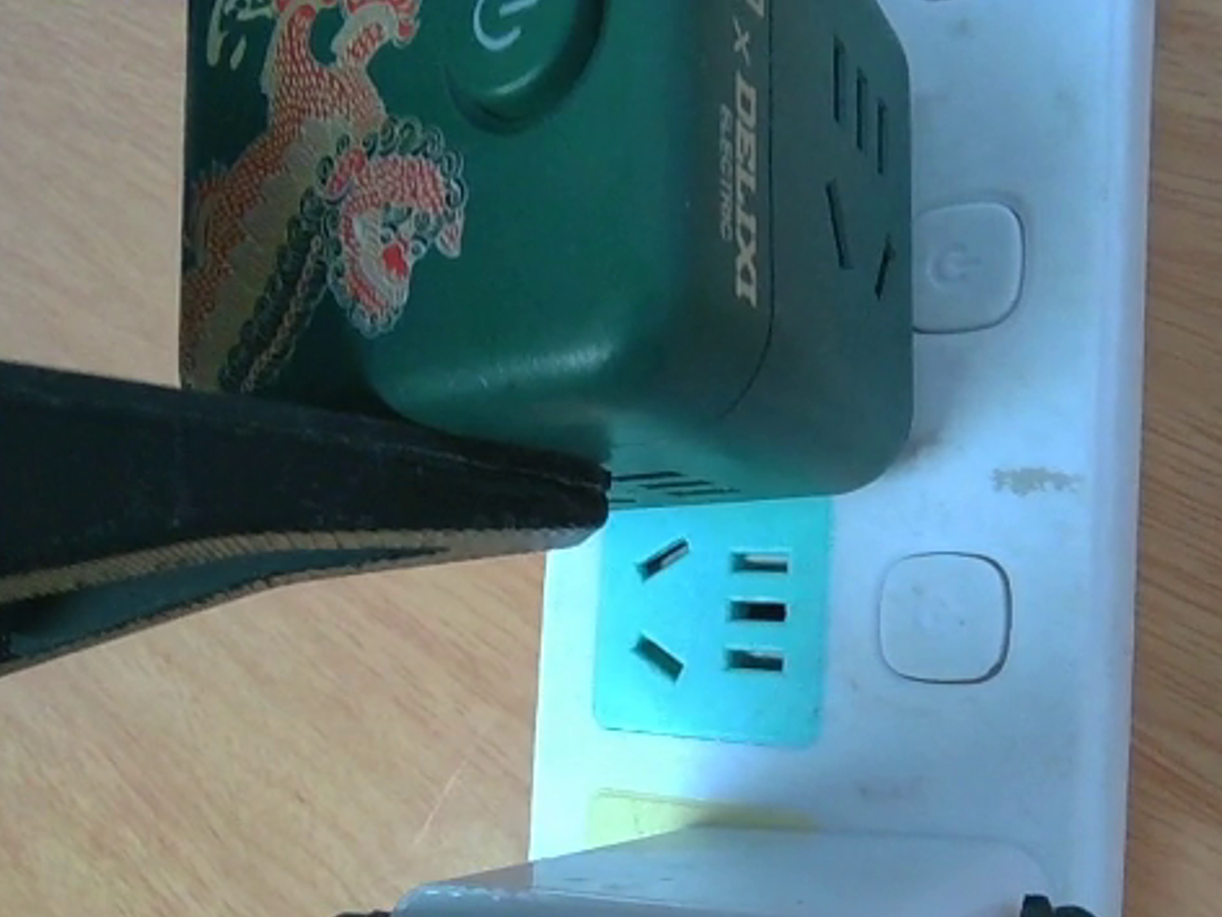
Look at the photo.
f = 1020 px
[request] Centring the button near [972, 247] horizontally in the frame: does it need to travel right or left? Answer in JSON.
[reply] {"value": "left"}
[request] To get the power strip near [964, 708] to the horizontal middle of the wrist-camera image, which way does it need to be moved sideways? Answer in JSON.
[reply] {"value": "left"}
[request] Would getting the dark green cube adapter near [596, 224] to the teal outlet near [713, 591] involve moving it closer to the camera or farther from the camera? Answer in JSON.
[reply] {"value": "farther"}
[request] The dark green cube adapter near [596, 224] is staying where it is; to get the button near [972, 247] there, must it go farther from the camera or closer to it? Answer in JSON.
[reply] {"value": "closer"}
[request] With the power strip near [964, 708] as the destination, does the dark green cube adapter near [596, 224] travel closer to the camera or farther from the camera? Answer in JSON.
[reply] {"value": "farther"}
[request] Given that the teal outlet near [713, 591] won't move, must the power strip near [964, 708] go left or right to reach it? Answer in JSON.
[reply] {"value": "left"}
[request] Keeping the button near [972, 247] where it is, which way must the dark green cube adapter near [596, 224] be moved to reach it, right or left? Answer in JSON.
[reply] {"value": "right"}
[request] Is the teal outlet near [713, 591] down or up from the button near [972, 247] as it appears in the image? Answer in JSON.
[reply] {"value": "down"}
